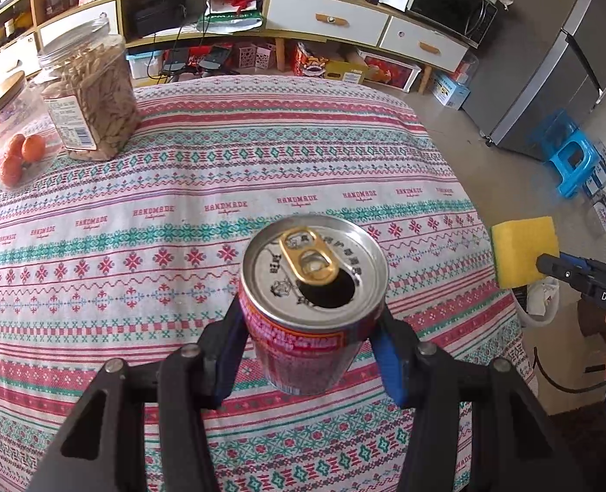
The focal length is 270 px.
[request] Depth check: which is nearer the camera, the spot at pixel [268, 250] or the spot at pixel [289, 131]?
[reply] The spot at pixel [268, 250]
[request] What is the distance between the camera and the spot at pixel [317, 397], in metres?
[reply] About 0.181 metres
[request] the depth at the spot at pixel [440, 328], in metres?
[reply] About 0.226 metres
[request] For this image, is the spot at pixel [466, 406] less than 0.1 metres away from the camera?
[reply] Nope
[request] I want to know how far the spot at pixel [228, 100] is from the camera. In metres, please.
[reply] About 0.310 metres
[request] What's the camera's distance to the spot at pixel [152, 428], in metres?
[reply] About 0.137 metres
[request] Measure how far the spot at pixel [228, 100] and the spot at pixel [289, 131] are from each other. In metres, please.
[reply] About 0.101 metres
